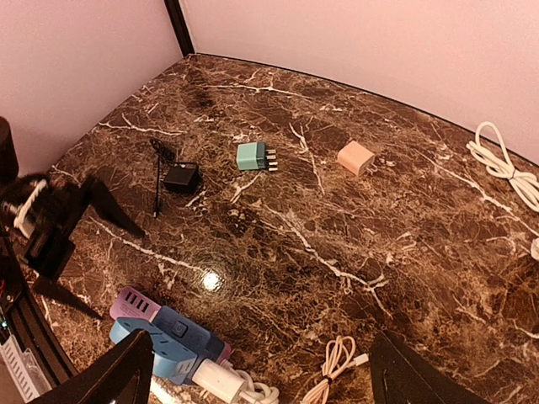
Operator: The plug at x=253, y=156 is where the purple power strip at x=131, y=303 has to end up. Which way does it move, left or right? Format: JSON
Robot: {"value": "right"}
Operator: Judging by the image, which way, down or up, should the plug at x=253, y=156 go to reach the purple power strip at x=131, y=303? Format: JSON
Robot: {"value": "down"}
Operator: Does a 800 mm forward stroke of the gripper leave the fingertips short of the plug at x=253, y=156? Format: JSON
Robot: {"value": false}
